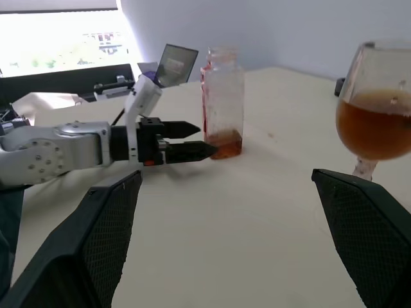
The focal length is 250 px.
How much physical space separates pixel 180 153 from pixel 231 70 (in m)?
0.132

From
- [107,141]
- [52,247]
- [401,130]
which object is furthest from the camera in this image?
[107,141]

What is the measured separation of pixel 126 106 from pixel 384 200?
300 mm

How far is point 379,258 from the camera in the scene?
0.065 metres

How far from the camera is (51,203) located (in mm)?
342

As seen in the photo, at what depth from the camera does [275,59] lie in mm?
837

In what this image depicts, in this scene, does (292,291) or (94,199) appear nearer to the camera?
(94,199)

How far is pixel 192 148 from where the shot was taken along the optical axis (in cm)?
35.3

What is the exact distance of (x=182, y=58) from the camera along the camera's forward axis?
3.622ft

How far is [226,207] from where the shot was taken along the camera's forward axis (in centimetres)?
31.3

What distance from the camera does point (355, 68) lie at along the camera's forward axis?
0.190 metres

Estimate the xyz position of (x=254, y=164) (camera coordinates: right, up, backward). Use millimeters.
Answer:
(83, -15, -393)

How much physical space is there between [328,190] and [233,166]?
0.978 feet

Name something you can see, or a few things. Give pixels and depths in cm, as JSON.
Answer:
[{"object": "drink", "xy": [372, 128], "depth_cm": 18.6}]

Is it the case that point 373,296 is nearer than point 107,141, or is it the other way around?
point 373,296

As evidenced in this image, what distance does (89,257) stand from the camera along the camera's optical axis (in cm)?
6.1

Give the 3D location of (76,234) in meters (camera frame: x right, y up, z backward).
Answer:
(-0.030, -0.019, -0.061)

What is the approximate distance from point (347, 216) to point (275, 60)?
85.4 cm
